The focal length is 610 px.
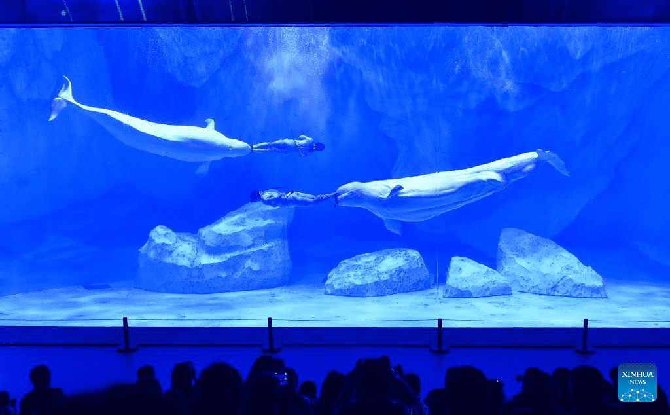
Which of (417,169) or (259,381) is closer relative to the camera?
(259,381)

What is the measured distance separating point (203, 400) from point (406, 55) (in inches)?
657

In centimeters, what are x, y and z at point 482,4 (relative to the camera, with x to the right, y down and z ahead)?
(208, -285, 853)

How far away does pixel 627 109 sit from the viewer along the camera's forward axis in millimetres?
20594

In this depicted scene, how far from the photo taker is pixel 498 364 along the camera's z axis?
7816mm

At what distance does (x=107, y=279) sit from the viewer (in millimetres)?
21703

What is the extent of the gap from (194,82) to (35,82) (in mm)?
5722

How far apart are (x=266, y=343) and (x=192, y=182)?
53.9 feet

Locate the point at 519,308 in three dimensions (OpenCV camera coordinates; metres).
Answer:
(4.16, 2.28, 13.66)

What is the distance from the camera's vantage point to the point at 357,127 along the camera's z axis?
71.4ft

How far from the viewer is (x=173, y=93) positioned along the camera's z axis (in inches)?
838

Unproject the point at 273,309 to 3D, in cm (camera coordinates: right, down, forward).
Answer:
(-138, 229, 1366)

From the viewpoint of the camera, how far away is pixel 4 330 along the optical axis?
364 inches

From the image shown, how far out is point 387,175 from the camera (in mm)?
21391

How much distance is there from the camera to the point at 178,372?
4.45 meters

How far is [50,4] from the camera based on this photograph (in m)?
8.82

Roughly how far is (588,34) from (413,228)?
10.7m

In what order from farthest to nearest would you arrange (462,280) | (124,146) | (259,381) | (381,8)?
(124,146) → (462,280) → (381,8) → (259,381)

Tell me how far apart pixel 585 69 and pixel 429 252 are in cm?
959

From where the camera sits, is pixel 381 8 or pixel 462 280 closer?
pixel 381 8

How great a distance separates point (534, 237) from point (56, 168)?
16.3 m

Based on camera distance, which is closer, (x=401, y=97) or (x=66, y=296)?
(x=66, y=296)

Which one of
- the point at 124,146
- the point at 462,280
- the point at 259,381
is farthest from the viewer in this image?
the point at 124,146
